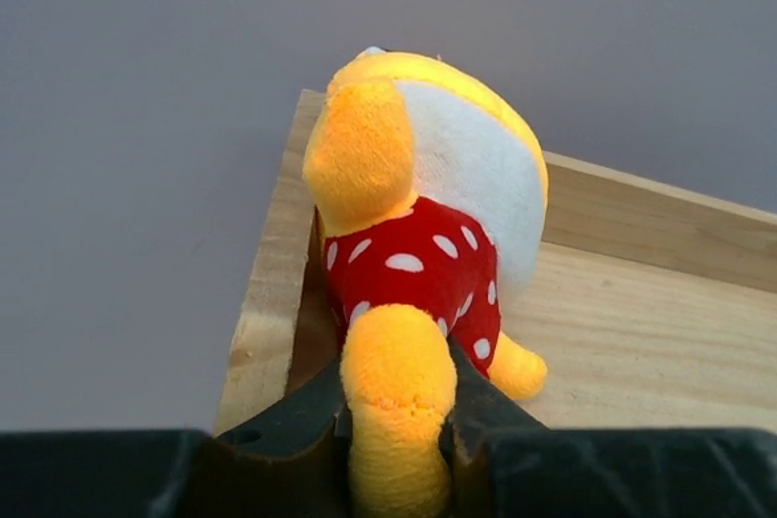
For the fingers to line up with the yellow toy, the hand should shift 6 mm right.
